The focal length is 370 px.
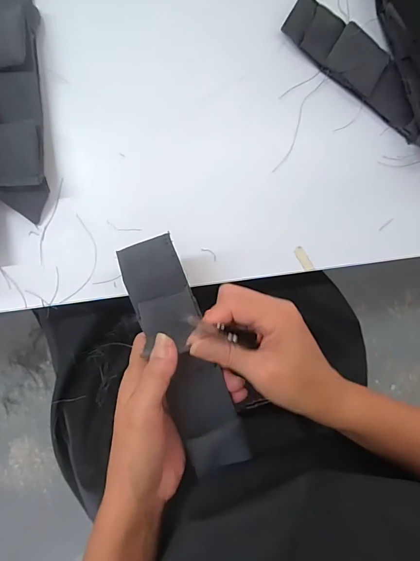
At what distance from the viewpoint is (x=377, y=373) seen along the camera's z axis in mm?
1283

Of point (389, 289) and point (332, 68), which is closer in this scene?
point (332, 68)

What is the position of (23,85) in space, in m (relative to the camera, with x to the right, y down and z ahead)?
(-0.152, -0.158, 0.303)

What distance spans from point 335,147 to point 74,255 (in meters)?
0.27

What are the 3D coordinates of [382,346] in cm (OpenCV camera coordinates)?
(59.2, 22.8, 128.1)

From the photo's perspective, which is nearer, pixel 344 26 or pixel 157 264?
pixel 157 264

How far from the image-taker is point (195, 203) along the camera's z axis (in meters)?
0.35

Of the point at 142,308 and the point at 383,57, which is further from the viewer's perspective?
the point at 383,57

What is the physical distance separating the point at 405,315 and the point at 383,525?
1.22m

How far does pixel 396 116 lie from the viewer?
1.185 ft

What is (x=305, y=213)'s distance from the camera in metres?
0.37

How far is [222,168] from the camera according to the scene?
0.35 meters

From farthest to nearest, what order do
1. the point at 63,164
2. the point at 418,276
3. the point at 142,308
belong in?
the point at 418,276 → the point at 63,164 → the point at 142,308

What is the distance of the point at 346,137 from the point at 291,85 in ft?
0.24

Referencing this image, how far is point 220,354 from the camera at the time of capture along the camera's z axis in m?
0.25

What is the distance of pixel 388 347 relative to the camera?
1.27 meters

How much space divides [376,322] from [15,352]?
1.15 meters

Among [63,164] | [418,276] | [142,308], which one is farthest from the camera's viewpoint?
[418,276]

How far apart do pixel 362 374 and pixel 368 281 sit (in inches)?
36.10

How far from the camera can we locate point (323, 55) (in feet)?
1.14

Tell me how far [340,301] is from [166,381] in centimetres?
28.6

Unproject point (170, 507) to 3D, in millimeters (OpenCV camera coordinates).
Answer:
(-28, 162, 267)

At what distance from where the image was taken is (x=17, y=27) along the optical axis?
0.29 meters
